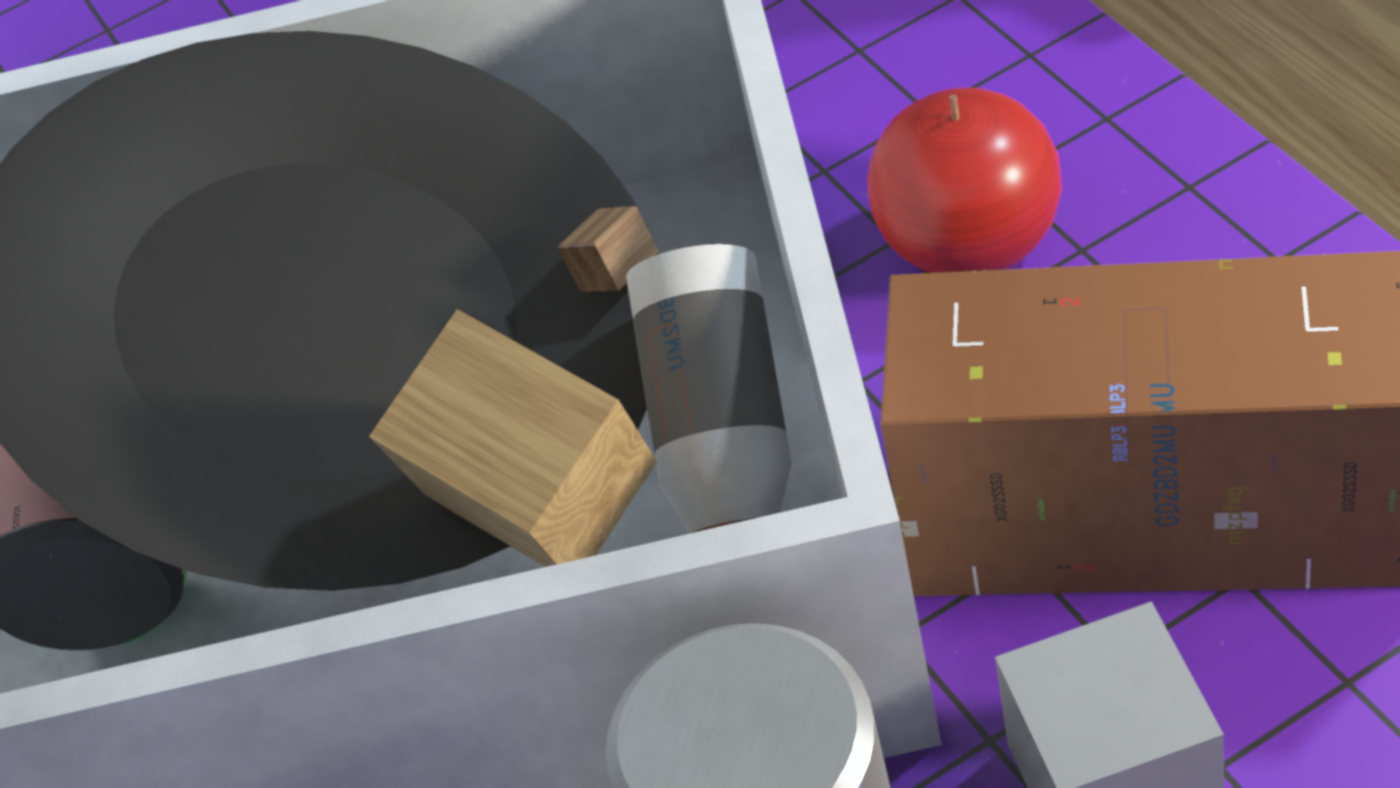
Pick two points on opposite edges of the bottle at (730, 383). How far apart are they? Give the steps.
Actual size ≈ 4.2 cm
Opposite edges: (645, 397), (776, 376)
Apparent size = √((776 − 645)² + (397 − 376)²) = 133 px
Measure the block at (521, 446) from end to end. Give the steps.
Actual size ≈ 7.8 cm
Opposite edges: (409, 379), (625, 509)
Apparent size = √((625 − 409)² + (509 − 379)²) = 252 px
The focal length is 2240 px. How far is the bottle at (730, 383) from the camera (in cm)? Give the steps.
Distance from the camera = focal length × actual size / apparent size = 2240 × 4.2 / 133 = 70.7 cm
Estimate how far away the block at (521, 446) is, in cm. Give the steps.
Distance from the camera = focal length × actual size / apparent size = 2240 × 7.8 / 252 = 69.3 cm
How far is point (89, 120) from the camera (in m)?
0.768
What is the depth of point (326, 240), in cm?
77.2
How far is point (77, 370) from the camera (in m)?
0.718
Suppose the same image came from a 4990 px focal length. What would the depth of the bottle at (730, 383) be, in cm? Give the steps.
Distance from the camera = focal length × actual size / apparent size = 4990 × 4.2 / 133 = 157.6 cm
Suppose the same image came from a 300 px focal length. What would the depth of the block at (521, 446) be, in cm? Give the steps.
Distance from the camera = focal length × actual size / apparent size = 300 × 7.8 / 252 = 9.3 cm
